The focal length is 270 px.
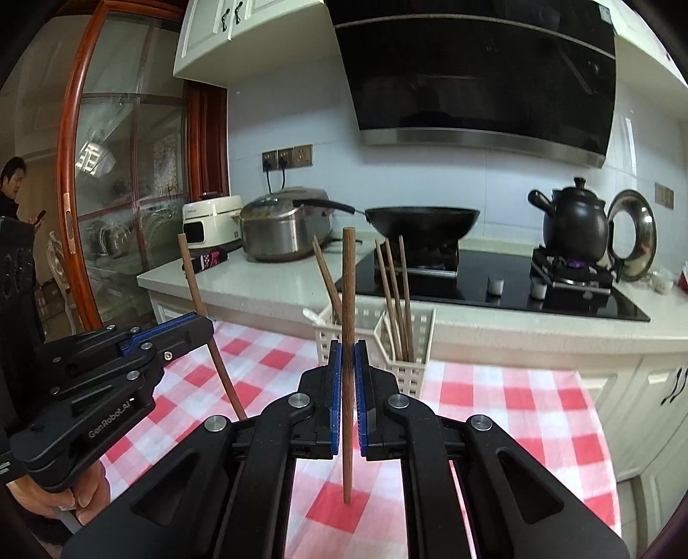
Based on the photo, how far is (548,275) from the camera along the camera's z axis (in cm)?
54.3

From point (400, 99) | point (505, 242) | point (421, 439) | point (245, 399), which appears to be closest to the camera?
point (421, 439)

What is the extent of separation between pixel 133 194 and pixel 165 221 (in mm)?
226

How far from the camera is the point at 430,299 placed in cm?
49.0

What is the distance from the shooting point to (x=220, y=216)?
91.4 centimetres

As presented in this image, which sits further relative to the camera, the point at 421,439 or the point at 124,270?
the point at 124,270

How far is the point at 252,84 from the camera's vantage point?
0.960 meters

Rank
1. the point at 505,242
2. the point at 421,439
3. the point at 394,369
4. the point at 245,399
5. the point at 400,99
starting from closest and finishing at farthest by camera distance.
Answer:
1. the point at 421,439
2. the point at 394,369
3. the point at 245,399
4. the point at 400,99
5. the point at 505,242

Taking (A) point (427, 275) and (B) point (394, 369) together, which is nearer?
(B) point (394, 369)

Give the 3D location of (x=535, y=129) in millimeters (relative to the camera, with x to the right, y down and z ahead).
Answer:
(596, -488, 566)

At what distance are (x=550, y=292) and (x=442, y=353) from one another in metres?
0.319

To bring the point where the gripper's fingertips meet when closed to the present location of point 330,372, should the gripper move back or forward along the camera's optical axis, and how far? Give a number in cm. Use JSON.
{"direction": "back", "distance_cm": 3.4}

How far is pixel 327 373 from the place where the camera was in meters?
0.096

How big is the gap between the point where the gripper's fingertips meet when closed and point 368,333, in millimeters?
179

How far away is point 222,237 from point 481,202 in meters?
0.977

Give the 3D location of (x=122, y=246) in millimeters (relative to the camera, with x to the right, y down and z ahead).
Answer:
(-950, -161, 822)

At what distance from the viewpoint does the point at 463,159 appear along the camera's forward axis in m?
0.810

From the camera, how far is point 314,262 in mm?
782

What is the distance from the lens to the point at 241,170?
1.145 metres

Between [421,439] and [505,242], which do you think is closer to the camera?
[421,439]

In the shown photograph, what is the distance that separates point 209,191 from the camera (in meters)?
1.173

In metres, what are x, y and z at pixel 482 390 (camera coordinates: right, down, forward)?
(0.229, 0.178, 0.377)

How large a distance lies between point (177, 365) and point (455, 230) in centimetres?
68.4

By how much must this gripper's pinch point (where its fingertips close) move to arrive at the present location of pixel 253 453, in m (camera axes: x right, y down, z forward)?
(-0.025, 0.008, -0.073)

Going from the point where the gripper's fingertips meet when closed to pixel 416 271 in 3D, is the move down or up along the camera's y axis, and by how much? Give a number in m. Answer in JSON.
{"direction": "up", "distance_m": 0.069}

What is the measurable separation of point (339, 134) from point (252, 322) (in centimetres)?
78.3

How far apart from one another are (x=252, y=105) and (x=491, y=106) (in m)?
1.032
